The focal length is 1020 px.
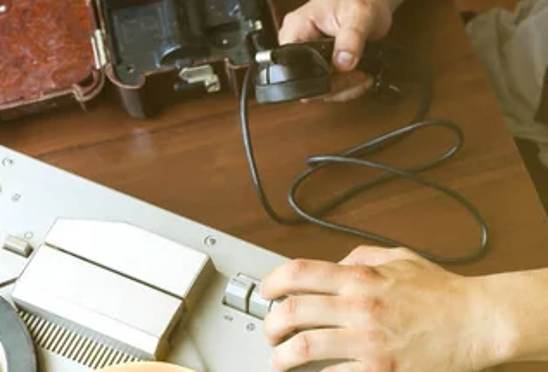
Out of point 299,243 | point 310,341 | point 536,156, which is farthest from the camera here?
point 536,156

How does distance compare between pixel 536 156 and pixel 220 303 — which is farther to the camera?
pixel 536 156

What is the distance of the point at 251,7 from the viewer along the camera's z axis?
1.08 m

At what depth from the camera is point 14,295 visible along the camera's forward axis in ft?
2.73

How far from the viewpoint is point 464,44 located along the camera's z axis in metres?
1.11

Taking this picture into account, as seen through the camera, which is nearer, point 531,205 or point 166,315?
point 166,315

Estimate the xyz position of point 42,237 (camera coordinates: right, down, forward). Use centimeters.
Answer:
(-19, 4, 88)

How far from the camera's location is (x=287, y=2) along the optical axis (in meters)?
1.15

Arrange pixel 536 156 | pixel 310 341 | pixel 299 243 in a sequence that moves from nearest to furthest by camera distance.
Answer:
pixel 310 341 < pixel 299 243 < pixel 536 156

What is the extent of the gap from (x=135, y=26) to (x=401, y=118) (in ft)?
0.95

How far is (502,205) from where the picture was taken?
100cm

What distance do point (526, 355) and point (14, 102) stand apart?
562 millimetres

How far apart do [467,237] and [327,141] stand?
18cm

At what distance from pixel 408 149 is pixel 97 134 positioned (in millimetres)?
319

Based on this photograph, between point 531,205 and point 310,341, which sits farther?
point 531,205

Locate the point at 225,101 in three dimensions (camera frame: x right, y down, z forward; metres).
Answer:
(-0.05, -0.09, 1.08)

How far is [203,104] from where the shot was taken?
1.08 meters

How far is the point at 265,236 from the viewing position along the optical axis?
100 centimetres

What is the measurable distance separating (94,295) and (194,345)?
0.29 ft

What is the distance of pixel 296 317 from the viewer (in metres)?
0.81

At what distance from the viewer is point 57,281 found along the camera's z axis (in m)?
0.84

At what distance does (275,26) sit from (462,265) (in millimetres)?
320

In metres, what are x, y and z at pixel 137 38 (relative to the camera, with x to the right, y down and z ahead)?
(-0.14, -0.15, 1.07)
